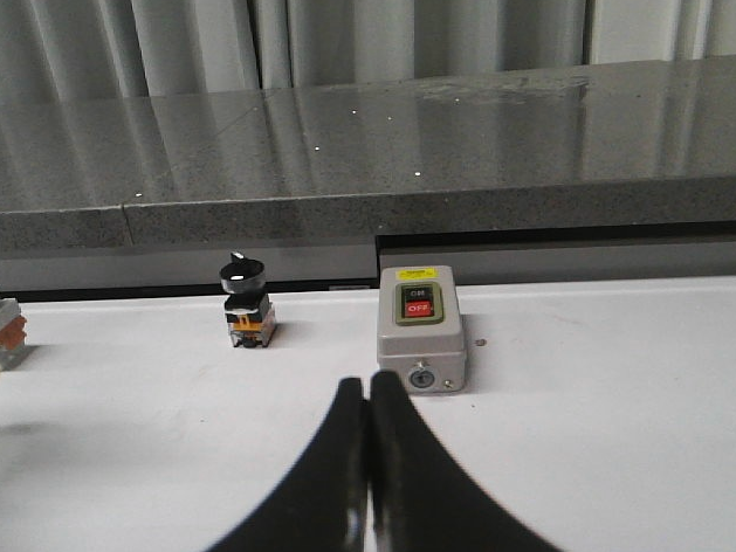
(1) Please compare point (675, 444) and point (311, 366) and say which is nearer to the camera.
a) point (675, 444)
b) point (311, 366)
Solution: a
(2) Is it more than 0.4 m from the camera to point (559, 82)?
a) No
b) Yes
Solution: b
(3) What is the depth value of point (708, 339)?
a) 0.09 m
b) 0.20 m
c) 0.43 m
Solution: c
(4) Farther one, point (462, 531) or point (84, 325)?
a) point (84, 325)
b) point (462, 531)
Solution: a
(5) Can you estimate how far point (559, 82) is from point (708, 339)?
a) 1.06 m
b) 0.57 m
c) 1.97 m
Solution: b
